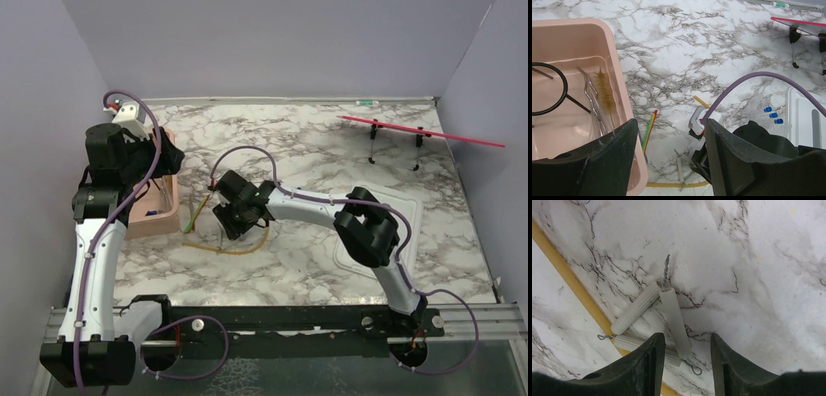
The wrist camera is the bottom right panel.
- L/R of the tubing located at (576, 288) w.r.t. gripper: Left
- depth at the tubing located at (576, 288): 0.154 m
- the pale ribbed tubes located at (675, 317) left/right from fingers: Left by 0.008 m
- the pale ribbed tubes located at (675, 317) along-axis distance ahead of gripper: 0.007 m
